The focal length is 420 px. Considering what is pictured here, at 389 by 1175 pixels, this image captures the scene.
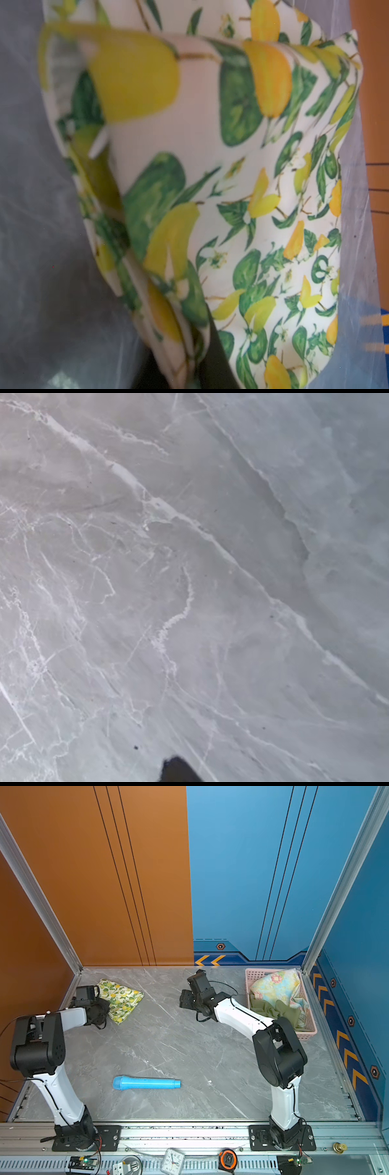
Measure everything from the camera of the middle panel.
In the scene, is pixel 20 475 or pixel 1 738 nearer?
pixel 1 738

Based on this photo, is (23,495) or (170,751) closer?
(170,751)

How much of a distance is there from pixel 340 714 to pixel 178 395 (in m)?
0.162

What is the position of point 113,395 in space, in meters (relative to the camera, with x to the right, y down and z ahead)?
(-0.045, -0.107, 0.243)

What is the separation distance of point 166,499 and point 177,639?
0.068m

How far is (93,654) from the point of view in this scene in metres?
0.222

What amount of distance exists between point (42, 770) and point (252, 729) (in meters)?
0.104

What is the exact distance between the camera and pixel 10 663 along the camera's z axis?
22.4 centimetres

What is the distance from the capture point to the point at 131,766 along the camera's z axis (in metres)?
0.213

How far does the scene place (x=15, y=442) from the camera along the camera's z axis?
24.4 centimetres

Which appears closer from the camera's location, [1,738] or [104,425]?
[1,738]

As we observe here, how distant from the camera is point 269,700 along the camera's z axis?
0.215m

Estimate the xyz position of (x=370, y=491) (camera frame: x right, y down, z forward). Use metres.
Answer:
(0.071, -0.041, 0.225)

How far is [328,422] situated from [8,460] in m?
0.173

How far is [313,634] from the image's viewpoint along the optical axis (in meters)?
0.217

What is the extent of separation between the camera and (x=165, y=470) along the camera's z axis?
23.4cm

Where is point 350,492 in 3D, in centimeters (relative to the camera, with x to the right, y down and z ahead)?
(6.4, -4.1, 22.5)

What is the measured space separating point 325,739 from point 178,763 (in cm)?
12.6

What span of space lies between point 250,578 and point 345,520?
4.6 cm

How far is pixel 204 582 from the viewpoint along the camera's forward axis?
0.224 m

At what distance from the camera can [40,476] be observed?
0.784 ft
